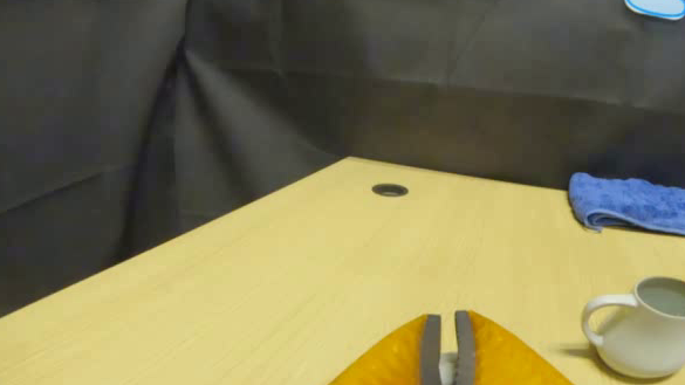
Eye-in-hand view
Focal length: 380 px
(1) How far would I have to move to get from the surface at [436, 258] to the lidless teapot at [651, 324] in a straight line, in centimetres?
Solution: approx. 24.3 cm
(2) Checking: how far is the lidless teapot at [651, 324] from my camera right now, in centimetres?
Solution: approx. 17.2 cm
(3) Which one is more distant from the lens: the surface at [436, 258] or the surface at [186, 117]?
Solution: the surface at [186, 117]
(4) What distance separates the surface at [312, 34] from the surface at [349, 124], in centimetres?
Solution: approx. 22.1 cm
